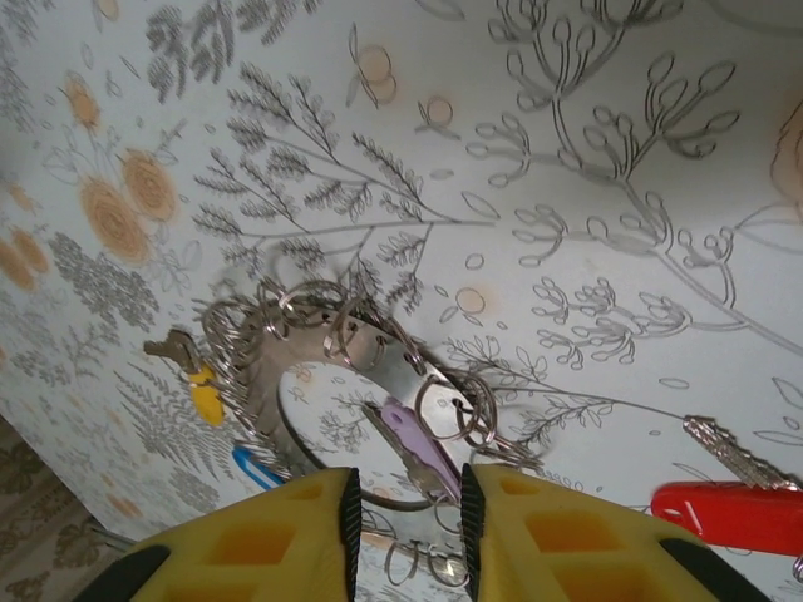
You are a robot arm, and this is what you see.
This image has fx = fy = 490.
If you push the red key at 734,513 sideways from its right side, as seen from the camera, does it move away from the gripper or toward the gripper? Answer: toward the gripper
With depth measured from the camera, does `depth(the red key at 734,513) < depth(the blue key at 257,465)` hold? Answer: yes
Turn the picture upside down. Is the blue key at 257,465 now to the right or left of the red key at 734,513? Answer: right
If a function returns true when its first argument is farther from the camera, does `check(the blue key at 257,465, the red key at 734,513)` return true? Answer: yes
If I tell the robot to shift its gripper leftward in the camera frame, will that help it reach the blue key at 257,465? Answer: yes
